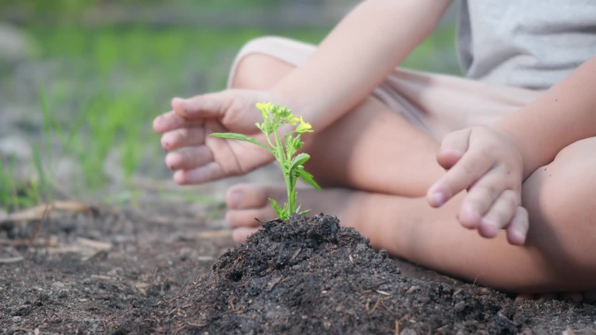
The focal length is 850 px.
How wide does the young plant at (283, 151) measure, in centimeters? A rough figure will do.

8 centimeters.

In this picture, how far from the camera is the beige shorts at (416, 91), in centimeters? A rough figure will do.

98 centimeters.

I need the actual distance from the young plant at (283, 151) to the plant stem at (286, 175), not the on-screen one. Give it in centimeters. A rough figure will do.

2 centimeters.

